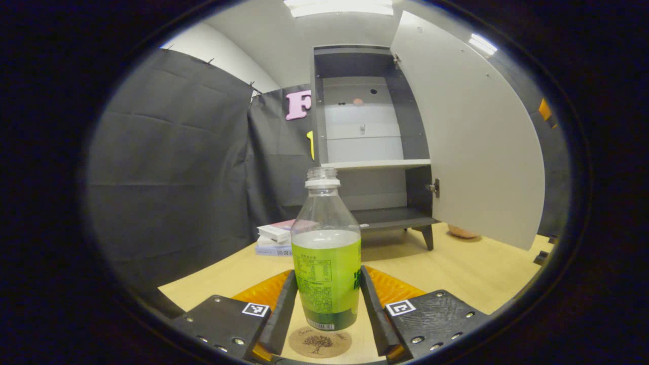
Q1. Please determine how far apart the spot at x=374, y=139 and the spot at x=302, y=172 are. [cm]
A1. 56.8

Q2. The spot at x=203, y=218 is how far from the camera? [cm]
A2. 73.4

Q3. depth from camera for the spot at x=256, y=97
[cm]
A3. 130.0

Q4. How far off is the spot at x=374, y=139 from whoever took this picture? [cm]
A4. 72.0

